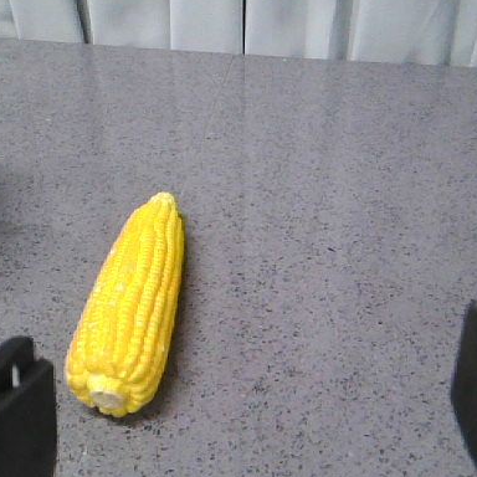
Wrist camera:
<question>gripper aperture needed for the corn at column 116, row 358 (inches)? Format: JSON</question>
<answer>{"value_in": 1.9}</answer>
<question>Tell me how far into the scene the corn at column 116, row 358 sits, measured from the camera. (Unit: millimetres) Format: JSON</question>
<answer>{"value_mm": 304}</answer>
